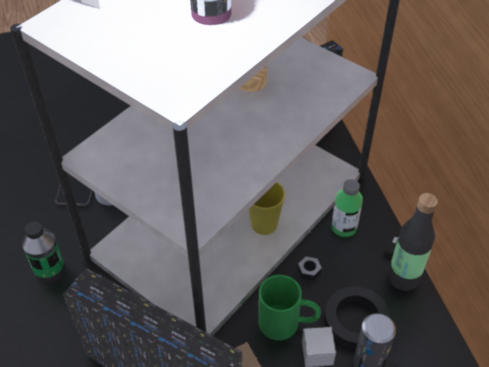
If I'm looking through this camera, how far away is the can near <374, 341>?
a) 6.9 ft
b) 1.8 ft
c) 3.5 ft
c) 3.5 ft
What's the straight distance from the can near <374, 341> over to the bottle near <43, 252>?
a) 2.0 ft
b) 1.0 ft
a) 2.0 ft
the depth at the bottle near <43, 252>?
a) 4.0 ft
b) 1.9 ft
a) 4.0 ft
Find the distance between the mug near <282, 298> and the camera.
a) 7.0 ft
b) 12.1 ft
c) 4.1 ft
d) 20.8 ft
c) 4.1 ft
depth of point <312, 34>
a) 21.1 ft
b) 4.6 ft
c) 45.1 ft
d) 9.8 ft
d) 9.8 ft
